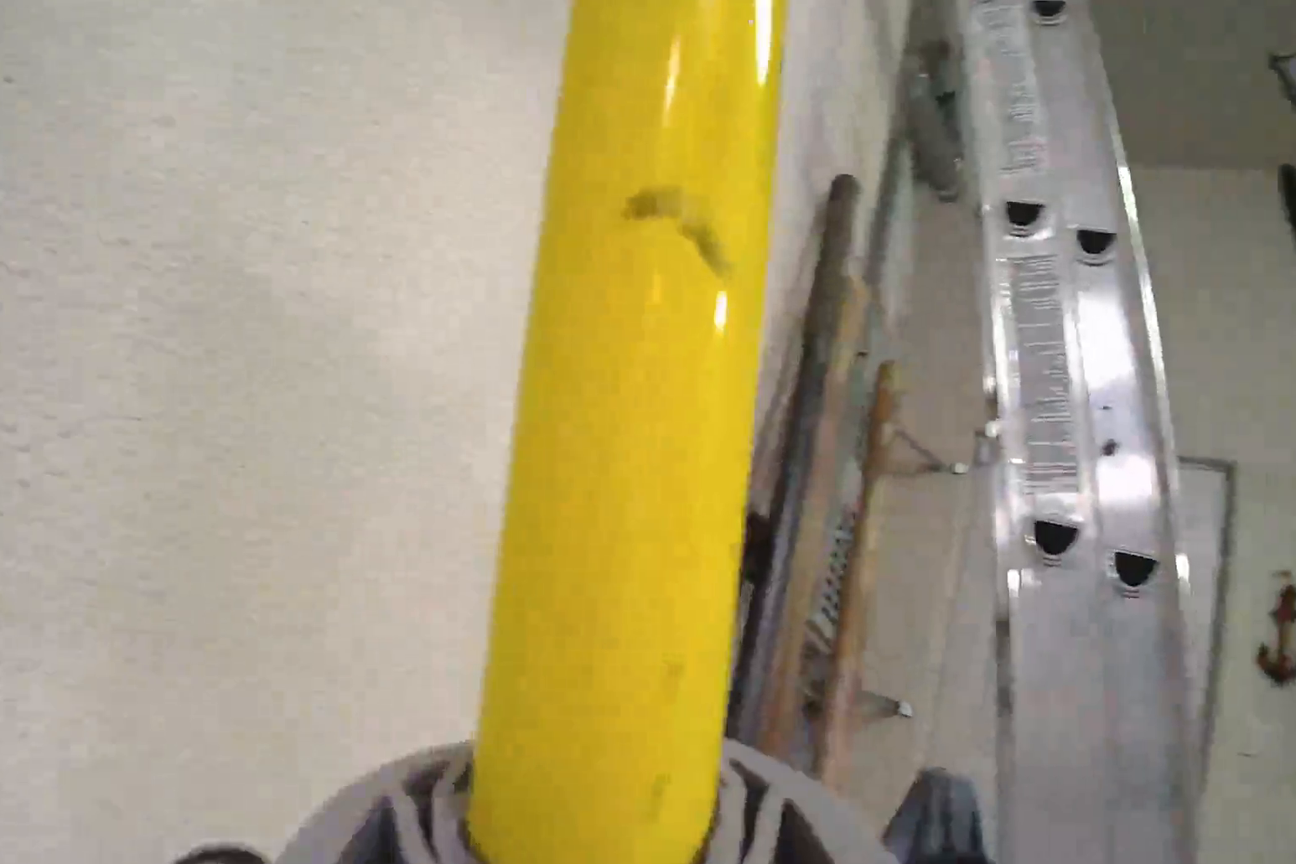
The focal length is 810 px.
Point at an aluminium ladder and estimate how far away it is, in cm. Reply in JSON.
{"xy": [1096, 777], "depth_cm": 57.0}
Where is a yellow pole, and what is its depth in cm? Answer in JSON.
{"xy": [612, 627], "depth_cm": 8.6}
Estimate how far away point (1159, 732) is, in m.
0.563
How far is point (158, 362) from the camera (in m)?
0.246
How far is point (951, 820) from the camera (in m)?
1.055
